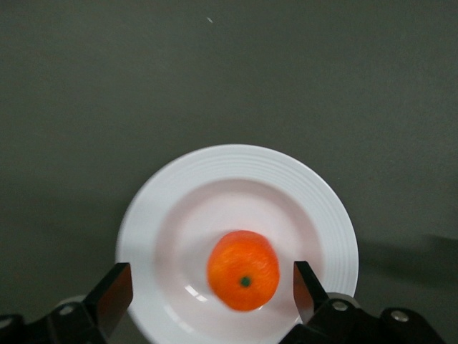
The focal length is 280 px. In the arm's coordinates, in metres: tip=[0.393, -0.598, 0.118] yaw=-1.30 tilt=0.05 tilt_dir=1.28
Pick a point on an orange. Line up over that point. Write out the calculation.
Orange: at (243, 270)
Where the gripper would land: (226, 229)
Gap right in the image ≈ 0.018 m
Gap up in the image ≈ -0.022 m
Image right, in the arm's axes = (cos(yaw), sin(yaw)) = (cos(-1.30), sin(-1.30)) = (0.267, -0.964)
Image up, in the arm's axes = (-sin(yaw), cos(yaw)) = (0.964, 0.267)
Move = gap right × image right + gap up × image up = 0.018 × (0.267, -0.964) + (-0.022) × (0.964, 0.267) = (-0.016, -0.023) m
Goal = tip + move = (0.393, -0.598) + (-0.016, -0.023) = (0.377, -0.621) m
Distance to move = √((-0.016)² + (-0.023)²) = 0.028 m
Lined up already (within 0.02 m)? 0.028 ≥ 0.02, so no
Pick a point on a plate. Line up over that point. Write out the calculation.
Plate: at (236, 154)
Where the gripper would land: (226, 229)
Gap right in the image ≈ 0.012 m
Gap up in the image ≈ 0.074 m
Image right, in the arm's axes = (cos(yaw), sin(yaw)) = (cos(-1.30), sin(-1.30)) = (0.267, -0.964)
Image up, in the arm's axes = (-sin(yaw), cos(yaw)) = (0.964, 0.267)
Move = gap right × image right + gap up × image up = 0.012 × (0.267, -0.964) + 0.074 × (0.964, 0.267) = (0.075, 0.008) m
Goal = tip + move = (0.393, -0.598) + (0.075, 0.008) = (0.468, -0.590) m
Distance to move = √(0.075² + 0.008²) = 0.075 m
Lined up already (within 0.02 m)? 0.075 ≥ 0.02, so no
